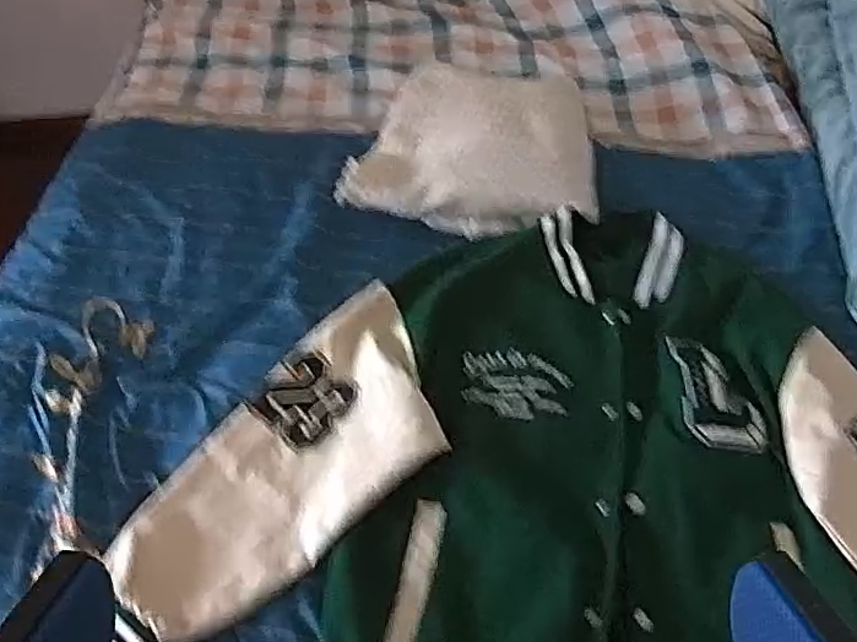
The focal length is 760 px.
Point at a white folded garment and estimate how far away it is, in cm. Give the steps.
Position in the image: (476, 153)
Endpoints: (376, 142), (595, 163)
Span in the image = sqrt((595 - 376)**2 + (163 - 142)**2) = 220 px
Actual span ~ 29.1 cm
Distance = focal length * actual span / span in the image = 760 * 29.1 / 220 = 100.5 cm
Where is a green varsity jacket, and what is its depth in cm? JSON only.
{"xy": [574, 484], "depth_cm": 74.7}
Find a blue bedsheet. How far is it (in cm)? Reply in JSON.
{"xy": [194, 288], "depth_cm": 89.7}
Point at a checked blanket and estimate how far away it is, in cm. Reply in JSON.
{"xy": [439, 31], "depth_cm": 118.8}
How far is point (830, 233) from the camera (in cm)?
91.2
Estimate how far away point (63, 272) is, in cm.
90.0
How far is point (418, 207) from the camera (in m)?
0.946
